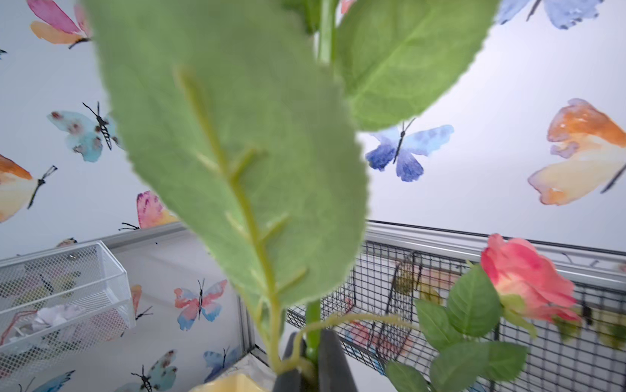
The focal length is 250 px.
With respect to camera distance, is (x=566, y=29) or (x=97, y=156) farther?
(x=97, y=156)

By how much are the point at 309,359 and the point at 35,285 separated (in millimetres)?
590

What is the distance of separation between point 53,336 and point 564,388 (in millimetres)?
672

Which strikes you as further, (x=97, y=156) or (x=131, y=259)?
(x=131, y=259)

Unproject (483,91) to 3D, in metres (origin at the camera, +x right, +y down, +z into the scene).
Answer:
(0.229, -0.130, 0.349)

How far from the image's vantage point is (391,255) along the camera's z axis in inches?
17.23

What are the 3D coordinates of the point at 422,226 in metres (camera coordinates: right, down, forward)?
(0.178, 0.048, 0.417)

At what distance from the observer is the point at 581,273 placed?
28.9 cm

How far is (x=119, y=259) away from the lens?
0.524m

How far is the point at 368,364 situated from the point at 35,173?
0.693 m

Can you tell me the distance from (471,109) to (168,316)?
73.7 cm

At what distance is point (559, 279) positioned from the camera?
202 millimetres

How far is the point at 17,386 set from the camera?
0.417 metres

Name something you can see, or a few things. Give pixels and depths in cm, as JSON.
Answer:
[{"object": "pink rose", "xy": [521, 282], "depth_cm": 21.4}]

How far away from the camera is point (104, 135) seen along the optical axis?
1.648 feet

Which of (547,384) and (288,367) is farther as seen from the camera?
(547,384)

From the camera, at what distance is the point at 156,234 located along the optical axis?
1.764 ft

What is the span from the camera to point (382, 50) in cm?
6.9
